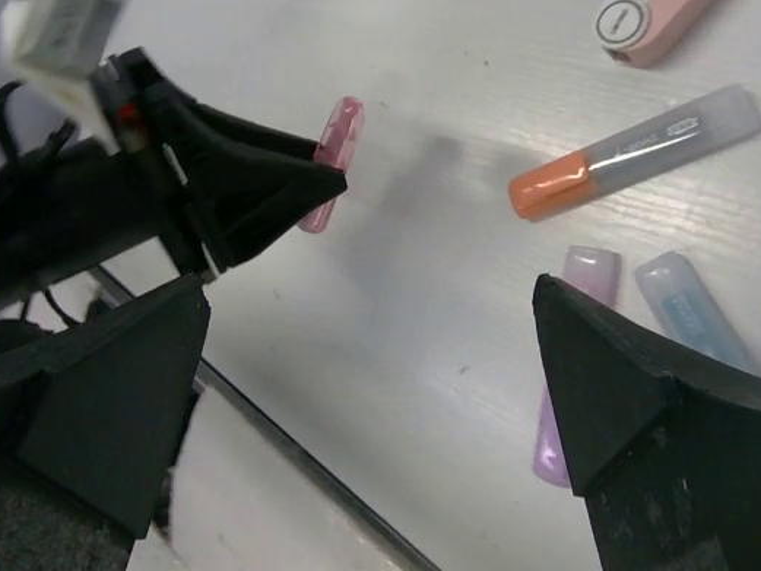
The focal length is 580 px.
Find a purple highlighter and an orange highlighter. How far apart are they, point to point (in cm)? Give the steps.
Purple highlighter: pixel (590, 270), depth ≈ 28.1 cm
Orange highlighter: pixel (720, 119), depth ≈ 25.1 cm
Difference across the image ≈ 8.4 cm
Depth difference = 28.1 - 25.1 = 3.0 cm
Distance = √(difference across the image² + depth difference²) = √(8.4² + 3.0²) = 8.9 cm
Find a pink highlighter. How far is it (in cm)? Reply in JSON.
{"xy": [343, 126], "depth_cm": 33.0}
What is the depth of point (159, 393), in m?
0.118
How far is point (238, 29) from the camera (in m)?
0.493
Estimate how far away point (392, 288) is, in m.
0.362
